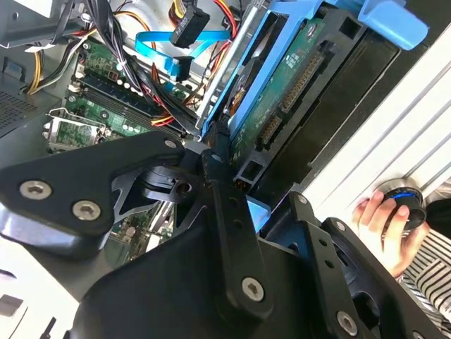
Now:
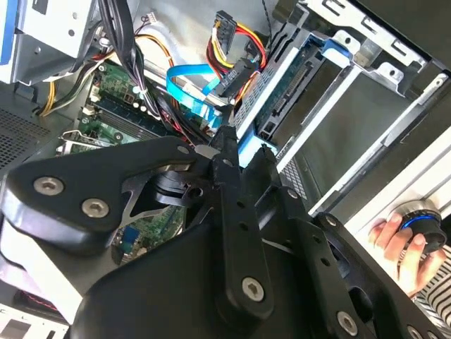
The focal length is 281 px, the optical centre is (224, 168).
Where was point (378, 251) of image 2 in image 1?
[362, 229]
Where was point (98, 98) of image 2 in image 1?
[82, 75]
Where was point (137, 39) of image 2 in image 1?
[117, 15]
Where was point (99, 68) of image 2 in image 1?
[83, 45]
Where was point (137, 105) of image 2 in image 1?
[121, 82]
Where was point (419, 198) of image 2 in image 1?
[401, 176]
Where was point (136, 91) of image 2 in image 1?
[119, 68]
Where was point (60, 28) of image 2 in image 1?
out of view
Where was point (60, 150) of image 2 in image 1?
[47, 127]
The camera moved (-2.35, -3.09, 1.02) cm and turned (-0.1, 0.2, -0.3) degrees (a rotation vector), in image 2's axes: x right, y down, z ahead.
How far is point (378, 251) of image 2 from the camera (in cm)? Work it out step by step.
Same point in image 1: (362, 229)
Lens distortion: small
Without the rotation = (362, 229) rotated by (0.1, -0.2, 0.3) degrees = (360, 229)
Disparity in y = 229 - 251 = -22 px
Pixels from centre = 229 - 168 = 61 px
Depth = (focal length * move down - pixels from centre * move ahead) / disparity = (281 * (-3.09) - 61 * 1.02) / (-22) = (-868.29 - 62.22) / (-22) = -930.51 / (-22) = 42.3 cm
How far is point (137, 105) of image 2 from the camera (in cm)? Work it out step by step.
Same point in image 1: (121, 82)
Lens distortion: small
Without the rotation = (121, 82) rotated by (0.1, -0.2, 0.3) degrees = (120, 81)
Disparity in y = 81 - 105 = -24 px
Pixels from centre = 81 - 168 = -87 px
Depth = (focal length * move down - pixels from centre * move ahead) / disparity = (281 * (-3.09) - (-87) * 1.02) / (-24) = (-868.29 - (-88.74)) / (-24) = -779.55 / (-24) = 32.5 cm
